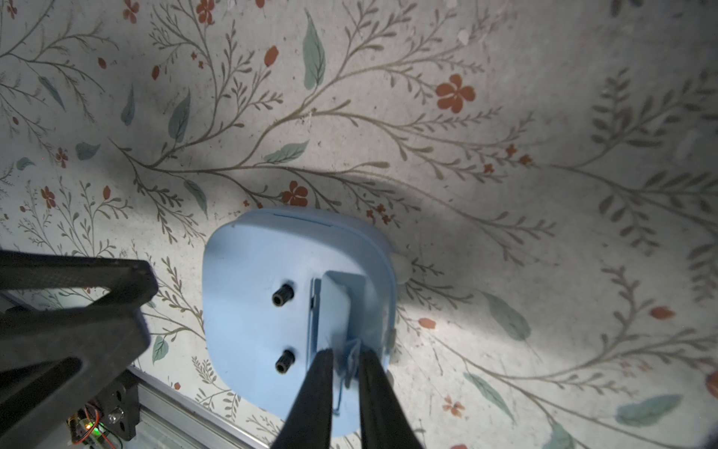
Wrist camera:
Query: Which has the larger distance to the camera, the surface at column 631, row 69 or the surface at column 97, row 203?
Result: The surface at column 97, row 203
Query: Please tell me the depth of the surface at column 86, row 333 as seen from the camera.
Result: 2.9 inches
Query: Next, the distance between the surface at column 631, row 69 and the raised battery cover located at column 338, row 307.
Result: 5.2 inches
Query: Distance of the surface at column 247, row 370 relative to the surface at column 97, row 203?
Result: 7.5 inches
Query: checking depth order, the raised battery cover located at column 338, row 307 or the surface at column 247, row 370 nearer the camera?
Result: The raised battery cover located at column 338, row 307
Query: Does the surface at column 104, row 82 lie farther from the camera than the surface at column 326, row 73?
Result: Yes
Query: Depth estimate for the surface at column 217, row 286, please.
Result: 4.7 inches
